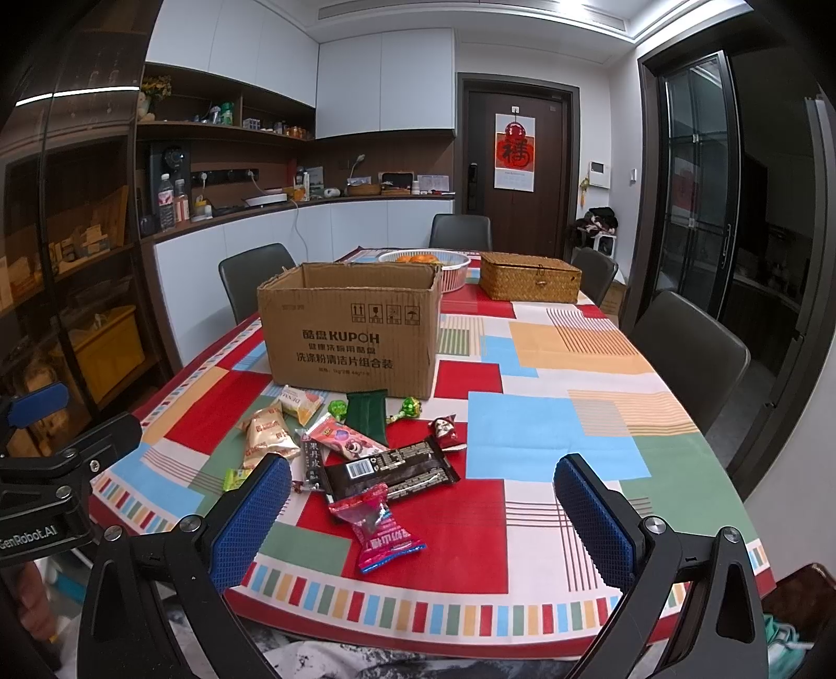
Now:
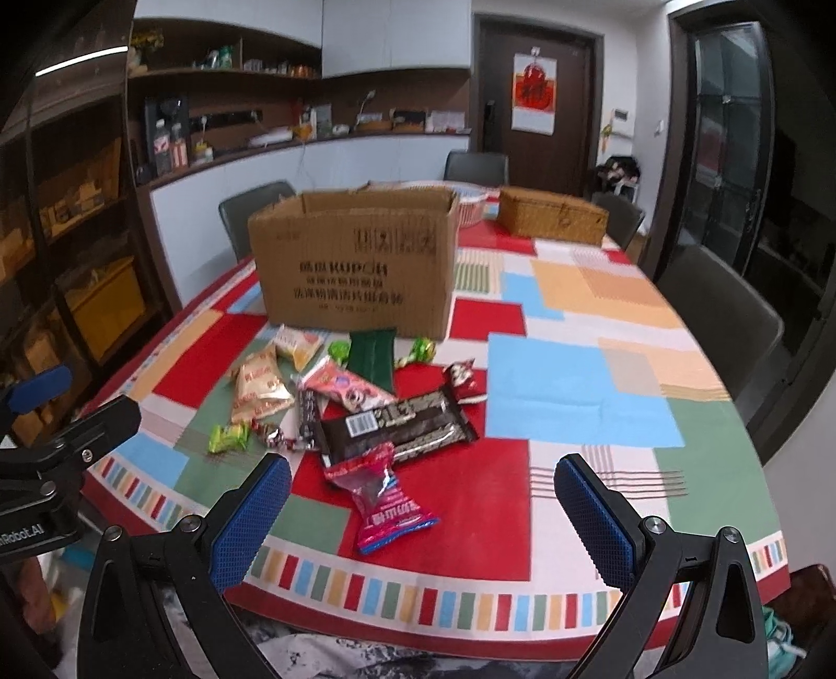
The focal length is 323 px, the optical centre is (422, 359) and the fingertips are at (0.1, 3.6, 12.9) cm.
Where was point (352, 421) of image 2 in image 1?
[352, 466]
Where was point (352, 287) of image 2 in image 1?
[348, 353]
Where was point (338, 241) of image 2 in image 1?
[337, 312]
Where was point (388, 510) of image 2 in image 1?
[384, 536]
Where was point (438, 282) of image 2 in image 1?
[422, 350]
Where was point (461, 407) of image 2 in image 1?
[444, 454]
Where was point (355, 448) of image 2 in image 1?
[354, 489]
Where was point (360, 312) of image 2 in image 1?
[355, 375]
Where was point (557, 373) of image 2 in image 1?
[530, 422]
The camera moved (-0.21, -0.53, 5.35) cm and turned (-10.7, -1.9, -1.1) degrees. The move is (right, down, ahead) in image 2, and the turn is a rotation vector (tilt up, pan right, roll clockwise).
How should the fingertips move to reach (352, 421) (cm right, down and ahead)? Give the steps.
Match in image 1: (352, 466)
Lens distortion: too large to triangulate
Depth by eye ~ 25.7 cm
Right of the camera ~ -5.7 cm
Down from the camera ~ 5.1 cm
Offset = (right, down, depth) - fingertips = (-5.7, 5.1, 25.7) - (0.1, 3.6, 12.9) = (-5.8, 1.5, 12.8) cm
Is that point where the fingertips would close? no
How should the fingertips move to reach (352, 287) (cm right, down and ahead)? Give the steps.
Match in image 1: (348, 353)
Lens distortion: small
With the camera's turn undone = (348, 353) rotated by (10.7, 1.9, 1.1) degrees = (358, 291)
Disparity in x = 358 - 352 = 6 px, too small to triangulate
Depth by eye ~ 34.2 cm
Right of the camera ~ -7.7 cm
Down from the camera ~ -7.9 cm
Offset = (right, down, depth) - fingertips = (-7.7, -7.9, 34.2) - (0.1, 3.6, 12.9) = (-7.8, -11.5, 21.3) cm
Is that point where the fingertips would close? no
